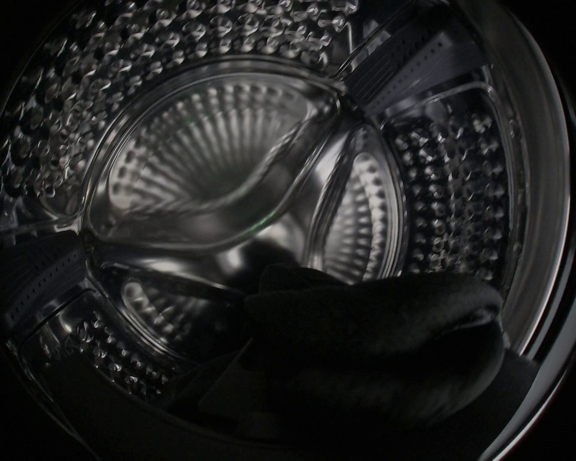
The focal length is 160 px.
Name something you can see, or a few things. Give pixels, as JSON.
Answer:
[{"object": "steel drum", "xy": [210, 161]}]

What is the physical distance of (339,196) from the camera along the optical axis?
18.4 cm

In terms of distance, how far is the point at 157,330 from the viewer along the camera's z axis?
0.159m
